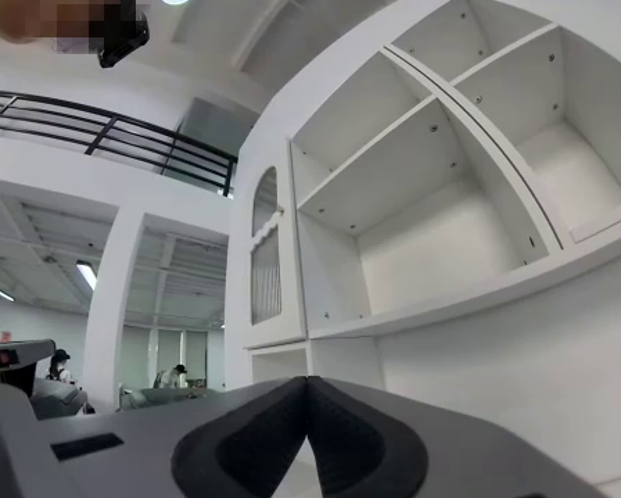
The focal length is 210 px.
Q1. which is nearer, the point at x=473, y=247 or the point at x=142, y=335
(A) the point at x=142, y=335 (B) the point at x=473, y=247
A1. B

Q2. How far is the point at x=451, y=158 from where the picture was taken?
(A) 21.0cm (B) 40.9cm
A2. B

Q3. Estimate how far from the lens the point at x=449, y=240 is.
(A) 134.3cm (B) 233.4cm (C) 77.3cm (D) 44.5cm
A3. D

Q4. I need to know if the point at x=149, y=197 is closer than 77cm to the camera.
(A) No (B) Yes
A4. A

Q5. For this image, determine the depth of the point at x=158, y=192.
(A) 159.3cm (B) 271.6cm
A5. A

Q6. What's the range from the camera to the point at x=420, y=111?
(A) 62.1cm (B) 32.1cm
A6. B

